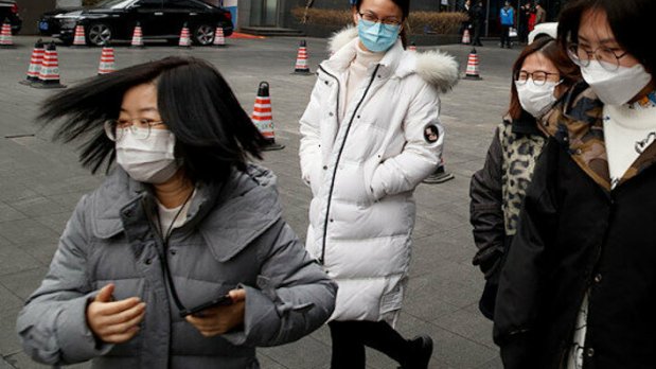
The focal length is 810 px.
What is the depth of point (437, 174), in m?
8.711
